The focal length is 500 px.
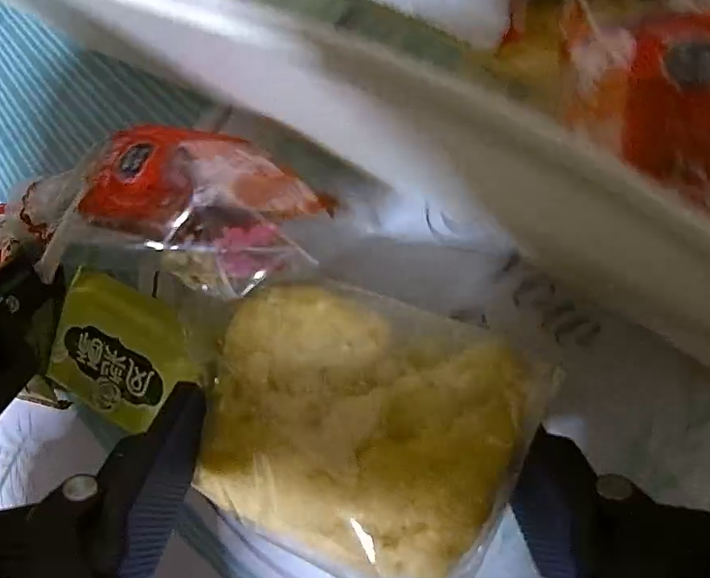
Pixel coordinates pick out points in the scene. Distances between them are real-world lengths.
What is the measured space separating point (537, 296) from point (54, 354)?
13.9 centimetres

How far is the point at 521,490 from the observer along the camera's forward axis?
0.093m

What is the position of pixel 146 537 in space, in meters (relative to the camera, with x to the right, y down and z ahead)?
(-0.037, 0.045, 0.075)

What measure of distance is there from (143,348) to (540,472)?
0.334 ft

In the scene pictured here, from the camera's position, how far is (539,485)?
8.4 centimetres

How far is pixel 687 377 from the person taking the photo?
0.113m

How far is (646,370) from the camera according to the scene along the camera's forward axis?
0.116m

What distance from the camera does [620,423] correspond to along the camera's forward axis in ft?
0.384

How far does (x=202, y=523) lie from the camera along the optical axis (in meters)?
0.139

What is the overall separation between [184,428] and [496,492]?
0.065m

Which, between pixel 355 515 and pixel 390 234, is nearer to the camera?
pixel 355 515

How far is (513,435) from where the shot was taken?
0.089m

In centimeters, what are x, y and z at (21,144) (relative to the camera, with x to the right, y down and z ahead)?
(-13.9, -5.8, 16.4)

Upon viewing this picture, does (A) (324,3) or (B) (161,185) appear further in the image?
(A) (324,3)

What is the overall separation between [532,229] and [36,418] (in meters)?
0.179

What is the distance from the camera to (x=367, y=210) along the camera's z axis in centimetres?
13.4

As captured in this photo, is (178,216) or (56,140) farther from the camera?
(56,140)
